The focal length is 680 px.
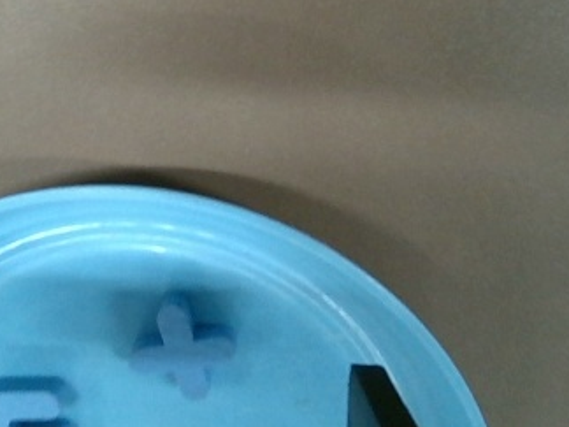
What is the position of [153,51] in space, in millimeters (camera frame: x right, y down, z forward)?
(-34, -42, 173)

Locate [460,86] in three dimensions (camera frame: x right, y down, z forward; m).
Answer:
(0.045, -0.033, 0.179)

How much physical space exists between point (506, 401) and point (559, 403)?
0.01 m

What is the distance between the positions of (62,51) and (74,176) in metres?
0.04

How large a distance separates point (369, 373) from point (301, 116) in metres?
0.07

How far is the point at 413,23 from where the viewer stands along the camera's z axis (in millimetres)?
173

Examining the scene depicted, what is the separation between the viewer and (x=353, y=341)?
19.8 centimetres

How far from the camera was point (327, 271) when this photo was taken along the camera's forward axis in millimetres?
172

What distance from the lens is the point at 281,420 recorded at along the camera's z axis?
208mm

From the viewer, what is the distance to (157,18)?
0.17 meters

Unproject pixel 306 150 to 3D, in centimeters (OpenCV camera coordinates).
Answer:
(0.5, -1.7, 18.4)

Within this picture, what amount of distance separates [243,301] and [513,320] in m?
0.08

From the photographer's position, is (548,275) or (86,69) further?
(548,275)

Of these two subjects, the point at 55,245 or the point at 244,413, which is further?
the point at 244,413

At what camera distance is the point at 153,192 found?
158mm

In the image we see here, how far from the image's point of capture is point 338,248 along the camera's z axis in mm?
194

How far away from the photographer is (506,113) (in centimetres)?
18.2

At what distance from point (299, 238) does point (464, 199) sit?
0.175 feet

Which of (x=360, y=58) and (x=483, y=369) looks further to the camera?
(x=483, y=369)

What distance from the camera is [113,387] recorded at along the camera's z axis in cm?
20.3

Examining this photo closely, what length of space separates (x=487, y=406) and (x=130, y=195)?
0.12m
